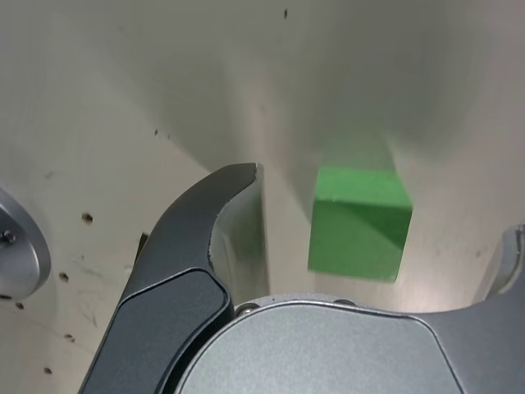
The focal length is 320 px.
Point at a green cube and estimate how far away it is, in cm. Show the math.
Position in the image: (360, 220)
Endpoints: (312, 217), (408, 227)
Size in the image = sqrt((408 - 312)**2 + (227 - 217)**2) = 97 px
Physical size ~ 4.0 cm
Distance from the camera = focal length * physical size / size in the image = 320 * 4.0 / 97 = 13.2 cm
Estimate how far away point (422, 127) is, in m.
0.15
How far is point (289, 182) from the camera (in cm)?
18.0
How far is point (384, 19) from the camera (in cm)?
14.0
